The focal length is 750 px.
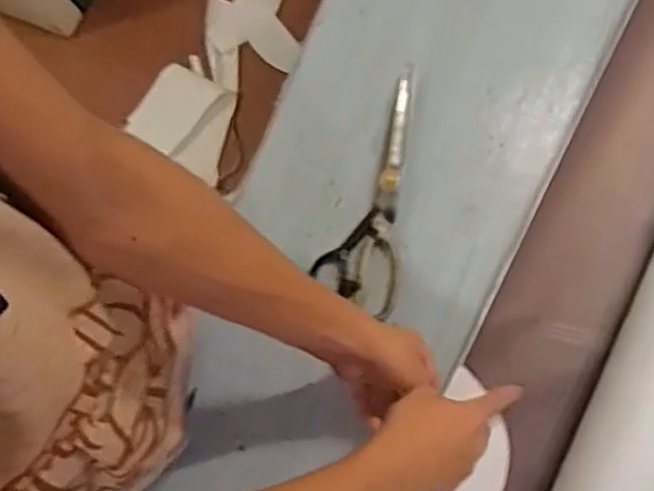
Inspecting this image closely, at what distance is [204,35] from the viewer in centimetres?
160.9

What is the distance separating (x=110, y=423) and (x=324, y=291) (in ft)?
0.574

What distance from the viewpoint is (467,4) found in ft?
2.531

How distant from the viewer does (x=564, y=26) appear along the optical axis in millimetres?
744

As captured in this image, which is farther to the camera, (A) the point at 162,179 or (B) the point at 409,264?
(B) the point at 409,264

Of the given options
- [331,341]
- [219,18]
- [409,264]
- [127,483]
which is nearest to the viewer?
[331,341]

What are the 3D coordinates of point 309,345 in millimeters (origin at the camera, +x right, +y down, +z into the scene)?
(-12, 75, 562)

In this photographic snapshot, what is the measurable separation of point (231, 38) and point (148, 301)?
1.114m

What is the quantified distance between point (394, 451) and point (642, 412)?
0.844 feet

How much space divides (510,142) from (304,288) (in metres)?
0.302

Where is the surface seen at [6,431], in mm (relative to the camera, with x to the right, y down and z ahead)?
(-159, 94, 400)

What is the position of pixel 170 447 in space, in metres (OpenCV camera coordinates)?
(-0.125, 0.165, 0.629)

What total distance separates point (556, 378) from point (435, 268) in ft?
0.496

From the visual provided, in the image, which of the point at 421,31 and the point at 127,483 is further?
the point at 421,31

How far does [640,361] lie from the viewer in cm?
63.0

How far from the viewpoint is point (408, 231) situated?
0.713 metres

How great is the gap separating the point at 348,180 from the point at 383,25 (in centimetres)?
16.9

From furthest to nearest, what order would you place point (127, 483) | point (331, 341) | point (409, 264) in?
point (409, 264)
point (127, 483)
point (331, 341)

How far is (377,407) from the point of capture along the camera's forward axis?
638 millimetres

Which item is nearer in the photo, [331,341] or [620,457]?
[331,341]

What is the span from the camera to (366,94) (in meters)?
0.742

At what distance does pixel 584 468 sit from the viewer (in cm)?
63.4

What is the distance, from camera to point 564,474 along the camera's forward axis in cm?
64.0
